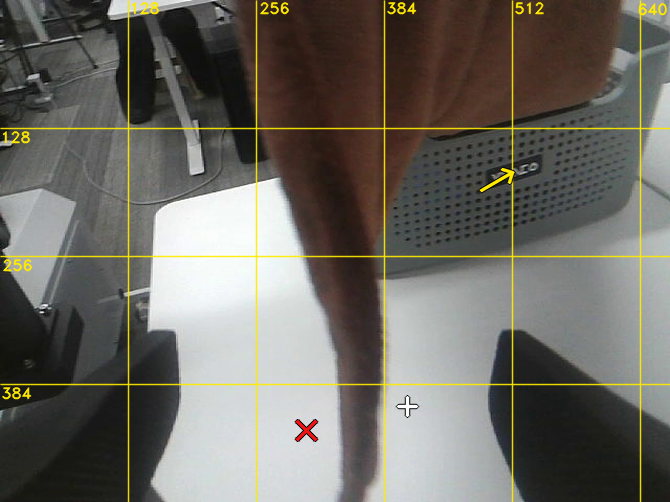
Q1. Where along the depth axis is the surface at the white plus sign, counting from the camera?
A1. Looks like 437 millimeters.

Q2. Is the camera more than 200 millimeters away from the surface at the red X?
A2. yes

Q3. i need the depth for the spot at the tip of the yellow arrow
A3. About 487 millimeters from the camera.

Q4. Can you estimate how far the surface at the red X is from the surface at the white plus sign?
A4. Approximately 71 millimeters.

